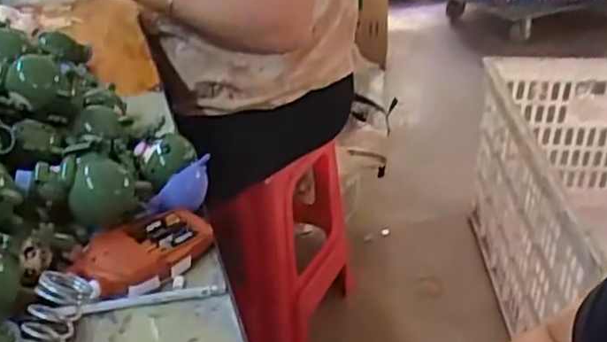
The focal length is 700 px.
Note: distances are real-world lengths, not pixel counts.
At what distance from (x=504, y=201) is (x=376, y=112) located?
0.45 m

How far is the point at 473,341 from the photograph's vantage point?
146.3 centimetres

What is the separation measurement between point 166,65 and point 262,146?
0.20 m

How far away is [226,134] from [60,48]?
284 mm

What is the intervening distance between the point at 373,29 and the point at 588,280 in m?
1.70

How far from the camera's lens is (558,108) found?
5.666 ft

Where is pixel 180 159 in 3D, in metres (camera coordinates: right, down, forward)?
(-0.117, -0.011, 0.661)

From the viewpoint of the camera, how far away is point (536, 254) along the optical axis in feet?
4.31

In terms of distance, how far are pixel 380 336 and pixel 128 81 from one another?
29.16 inches

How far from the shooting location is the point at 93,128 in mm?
692

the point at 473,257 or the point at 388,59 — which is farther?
the point at 388,59

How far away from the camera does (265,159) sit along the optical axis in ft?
3.83

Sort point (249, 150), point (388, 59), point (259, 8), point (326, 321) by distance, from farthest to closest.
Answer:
point (388, 59), point (326, 321), point (249, 150), point (259, 8)

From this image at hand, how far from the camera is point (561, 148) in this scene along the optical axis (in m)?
1.78

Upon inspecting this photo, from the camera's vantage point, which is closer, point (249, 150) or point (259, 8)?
point (259, 8)

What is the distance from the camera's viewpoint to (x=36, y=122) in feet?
2.15

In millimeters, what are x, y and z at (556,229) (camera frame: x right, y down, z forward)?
(436, 100, 1217)

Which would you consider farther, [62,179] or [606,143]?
[606,143]

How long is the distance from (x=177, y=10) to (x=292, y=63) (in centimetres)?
19.7

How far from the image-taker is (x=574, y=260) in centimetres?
112.3

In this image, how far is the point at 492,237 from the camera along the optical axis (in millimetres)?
1633

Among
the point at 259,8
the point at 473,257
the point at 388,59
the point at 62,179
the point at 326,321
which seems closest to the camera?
the point at 62,179

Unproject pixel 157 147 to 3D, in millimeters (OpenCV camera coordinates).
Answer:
(-141, -23, 671)
